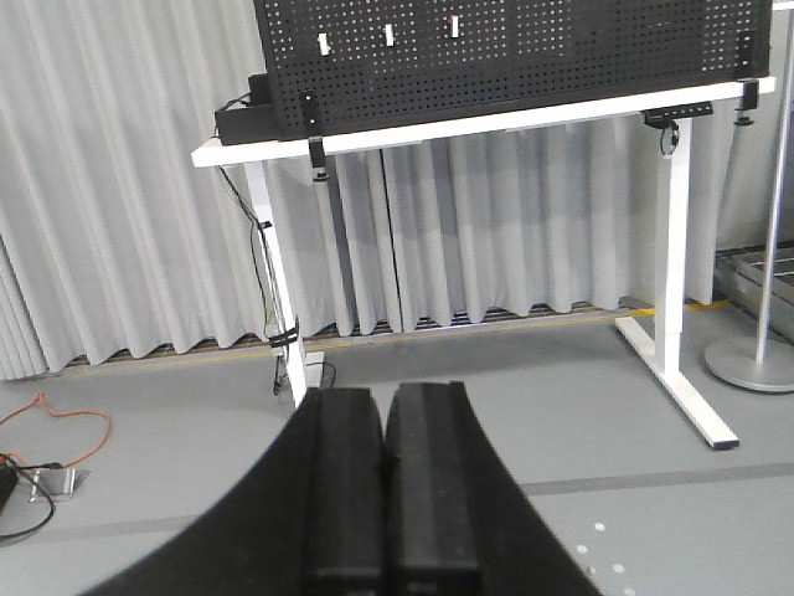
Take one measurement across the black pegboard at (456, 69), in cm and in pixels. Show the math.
True size: about 98.0 cm
Endpoints: (268, 69), (767, 69)
Size in pixels = 767 - 268 = 499 px
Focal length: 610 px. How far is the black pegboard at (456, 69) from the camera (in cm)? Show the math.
Distance from the camera = focal length * true size / size in pixels = 610 * 98.0 / 499 = 119.8 cm
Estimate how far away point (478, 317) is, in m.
2.147
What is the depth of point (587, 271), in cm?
213.8
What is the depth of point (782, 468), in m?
1.360
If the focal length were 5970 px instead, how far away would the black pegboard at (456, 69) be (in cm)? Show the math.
Distance from the camera = focal length * true size / size in pixels = 5970 * 98.0 / 499 = 1172.5 cm
